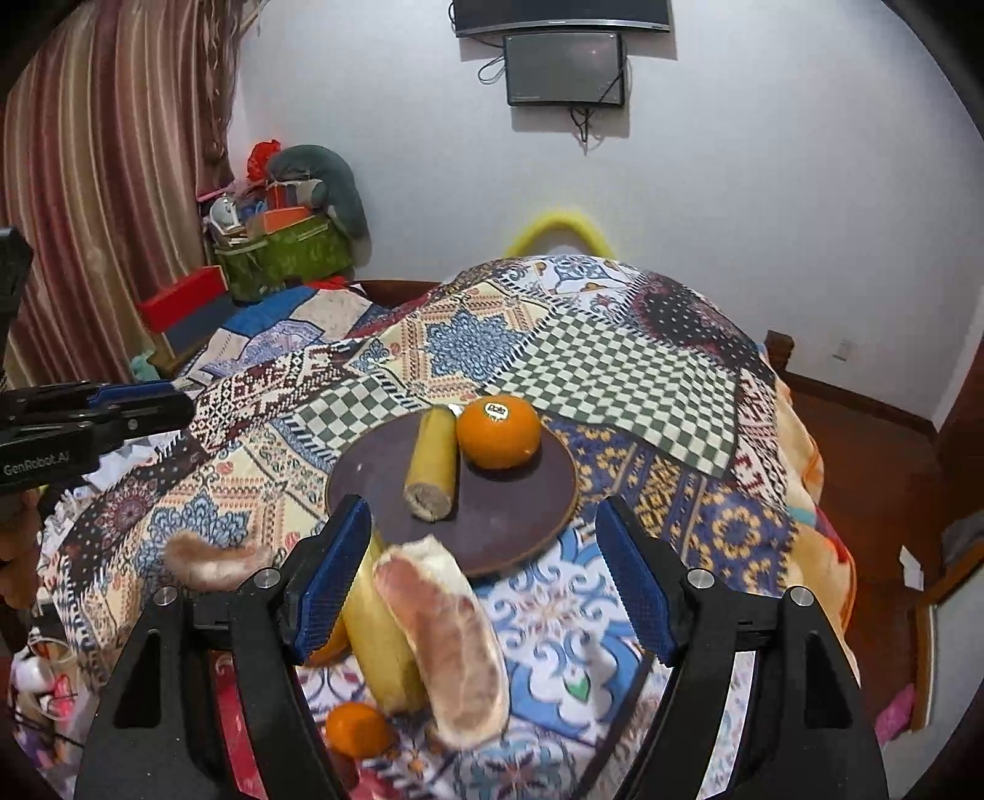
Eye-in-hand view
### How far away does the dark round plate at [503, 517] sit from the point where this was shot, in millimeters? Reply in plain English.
Along the camera's viewing axis, the dark round plate at [503, 517] is 261 mm out.

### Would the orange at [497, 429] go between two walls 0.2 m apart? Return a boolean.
true

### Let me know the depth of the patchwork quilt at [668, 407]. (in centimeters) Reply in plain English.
The patchwork quilt at [668, 407] lies at roughly 34.6 cm from the camera.

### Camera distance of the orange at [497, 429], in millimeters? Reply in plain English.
Relative to the camera, the orange at [497, 429] sits at a depth of 282 mm.

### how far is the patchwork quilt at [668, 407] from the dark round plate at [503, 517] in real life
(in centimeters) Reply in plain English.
The segment joining the dark round plate at [503, 517] and the patchwork quilt at [668, 407] has a length of 20.5 cm.

